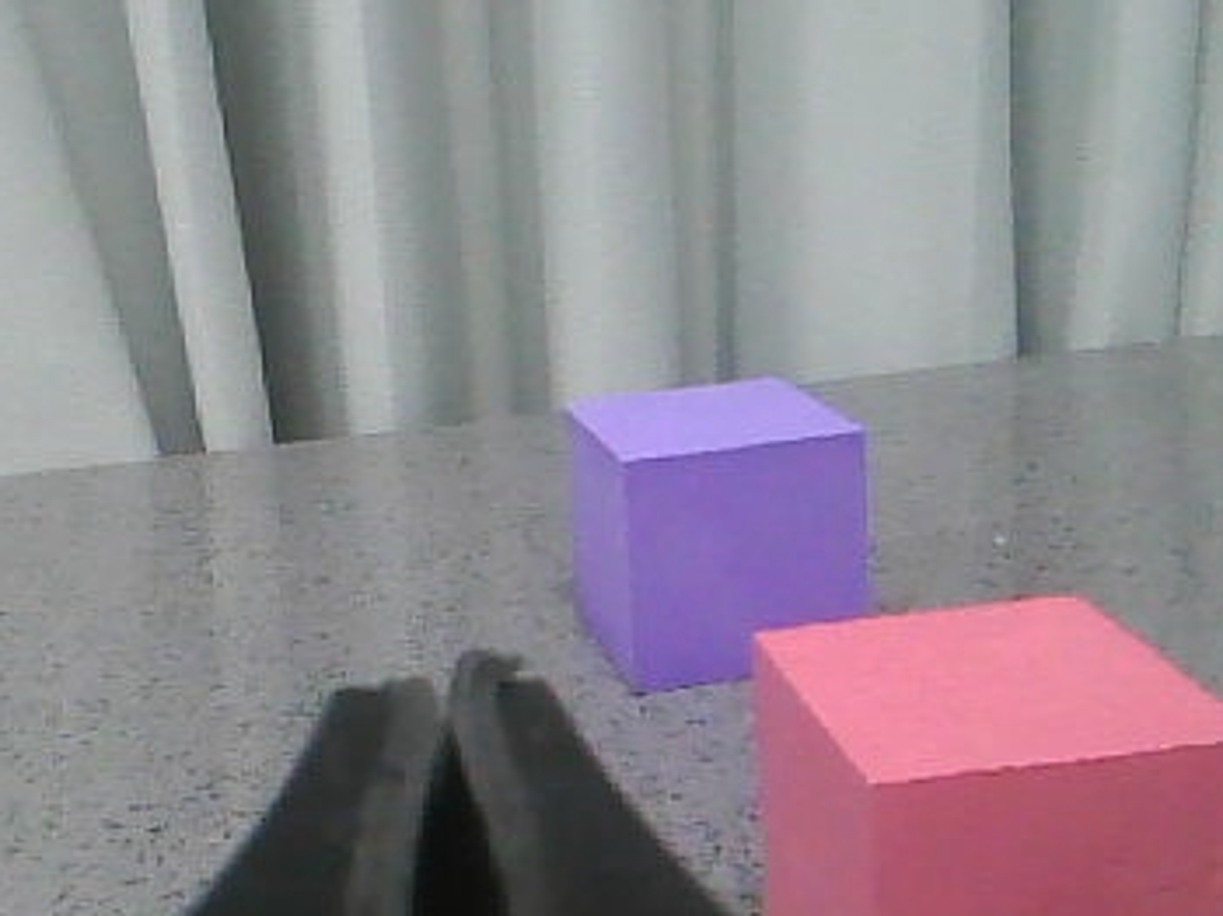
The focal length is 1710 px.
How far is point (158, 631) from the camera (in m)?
0.490
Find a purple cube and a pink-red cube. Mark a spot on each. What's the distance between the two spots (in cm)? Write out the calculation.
Purple cube: pixel (718, 494), depth ≈ 41.0 cm
Pink-red cube: pixel (1011, 805), depth ≈ 24.7 cm
Gap across the image ≈ 3.8 cm
Depth gap = 41.0 − 24.7 = 16.3 cm
Straight-line distance = √(gap across the image² + depth gap²) = √(3.8² + 16.3²) = 16.7 cm
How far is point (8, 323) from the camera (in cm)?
65.5
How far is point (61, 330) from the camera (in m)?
0.658
